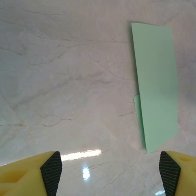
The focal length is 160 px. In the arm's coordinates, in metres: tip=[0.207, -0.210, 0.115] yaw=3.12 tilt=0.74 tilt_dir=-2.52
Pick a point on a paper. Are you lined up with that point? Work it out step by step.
Paper: at (156, 81)
Spot straight below the gripper: (55, 128)
Offset right in the picture ≈ 0.159 m
Offset up in the picture ≈ 0.054 m
Picture right, in the arm's axes = (cos(yaw), sin(yaw)) = (cos(3.12), sin(3.12)) = (-1.000, 0.022)
Picture up, in the arm's axes = (-sin(yaw), cos(yaw)) = (-0.022, -1.000)
Move = offset right · picture right + offset up · picture up = 0.159 · (-1.000, 0.022) + 0.054 · (-0.022, -1.000) = (-0.160, -0.051) m
Goal = tip + move = (0.207, -0.210) + (-0.160, -0.051) = (0.047, -0.261) m
Distance to move = √((-0.160)² + (-0.051)²) = 0.168 m
Lined up (within 0.02 m)? 0.168 ≥ 0.02, so no
